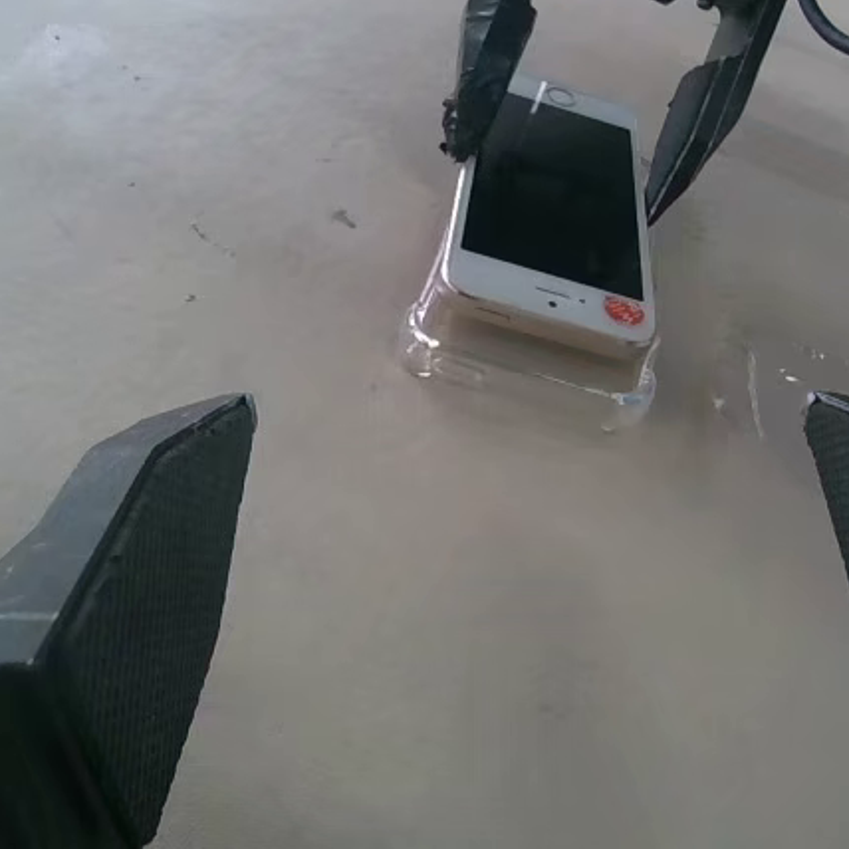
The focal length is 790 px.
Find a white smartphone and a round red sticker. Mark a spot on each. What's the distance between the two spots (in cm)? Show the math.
White smartphone: pixel (544, 258), depth ≈ 20.0 cm
Round red sticker: pixel (623, 312), depth ≈ 19.3 cm
Difference across the image ≈ 2.4 cm
Depth difference = 20.0 - 19.3 = 0.7 cm
Distance = √(difference across the image² + depth difference²) = √(2.4² + 0.7²) = 2.5 cm
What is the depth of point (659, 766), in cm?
12.8
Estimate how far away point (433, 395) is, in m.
0.18
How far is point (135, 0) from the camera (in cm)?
27.8
